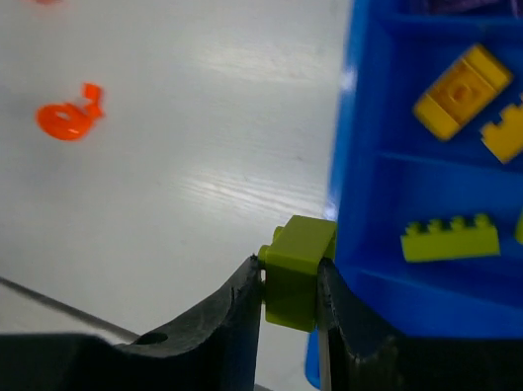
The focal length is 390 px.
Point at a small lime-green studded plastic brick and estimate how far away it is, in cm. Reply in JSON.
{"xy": [298, 262], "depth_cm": 13.4}
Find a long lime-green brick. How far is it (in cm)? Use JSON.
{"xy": [450, 239], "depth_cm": 27.2}
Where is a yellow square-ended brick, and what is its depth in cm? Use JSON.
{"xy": [462, 92], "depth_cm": 25.9}
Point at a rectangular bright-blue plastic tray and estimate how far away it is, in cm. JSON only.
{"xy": [347, 170], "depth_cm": 24.1}
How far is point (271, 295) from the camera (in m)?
0.14
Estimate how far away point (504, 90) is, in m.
0.26
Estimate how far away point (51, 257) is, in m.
0.50
